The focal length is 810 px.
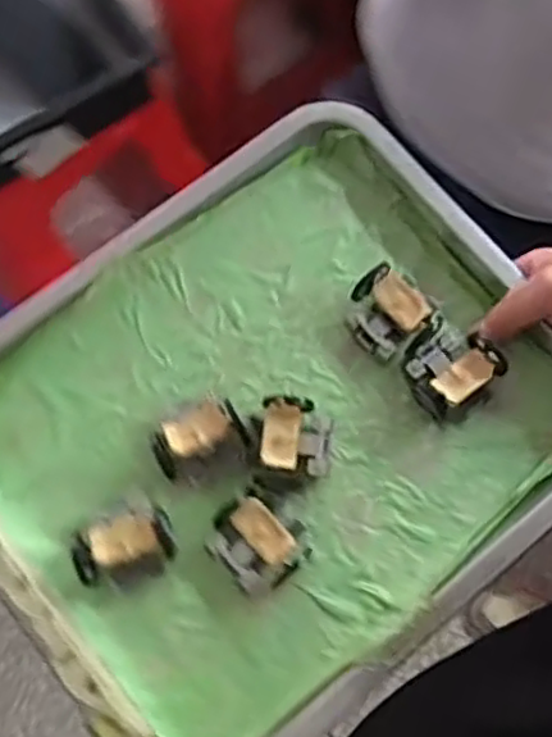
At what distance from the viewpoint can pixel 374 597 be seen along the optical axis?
0.410 metres

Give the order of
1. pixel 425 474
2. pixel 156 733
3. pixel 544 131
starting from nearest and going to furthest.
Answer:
pixel 156 733 → pixel 425 474 → pixel 544 131

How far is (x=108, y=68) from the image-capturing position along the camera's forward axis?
3.484 ft

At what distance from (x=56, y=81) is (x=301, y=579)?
875 mm

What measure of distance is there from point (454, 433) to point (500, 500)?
0.043 m

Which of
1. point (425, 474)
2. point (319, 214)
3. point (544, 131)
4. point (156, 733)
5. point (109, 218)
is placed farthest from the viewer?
point (109, 218)

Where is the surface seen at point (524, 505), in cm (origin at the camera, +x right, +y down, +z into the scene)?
(12.8, 7.1, 41.3)

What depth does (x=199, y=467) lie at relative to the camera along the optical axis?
0.424 meters

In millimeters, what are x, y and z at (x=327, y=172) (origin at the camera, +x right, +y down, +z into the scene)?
(30, -115, 479)

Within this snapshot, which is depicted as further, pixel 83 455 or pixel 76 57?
pixel 76 57

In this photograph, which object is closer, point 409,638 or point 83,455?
point 409,638

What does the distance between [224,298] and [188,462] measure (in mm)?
98

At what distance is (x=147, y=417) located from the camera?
44.3 centimetres

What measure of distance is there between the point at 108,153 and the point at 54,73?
19.4 cm

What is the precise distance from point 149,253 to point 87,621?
0.200m

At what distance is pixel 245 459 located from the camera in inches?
16.79

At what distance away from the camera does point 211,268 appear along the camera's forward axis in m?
0.461

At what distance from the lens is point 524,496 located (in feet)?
1.361

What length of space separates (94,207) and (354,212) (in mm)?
1208

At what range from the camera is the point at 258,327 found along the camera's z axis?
17.91 inches

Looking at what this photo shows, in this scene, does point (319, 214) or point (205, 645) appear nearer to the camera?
point (205, 645)

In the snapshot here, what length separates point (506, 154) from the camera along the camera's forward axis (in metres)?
0.786

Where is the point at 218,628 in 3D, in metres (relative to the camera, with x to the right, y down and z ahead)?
(-0.029, 0.132, 0.409)
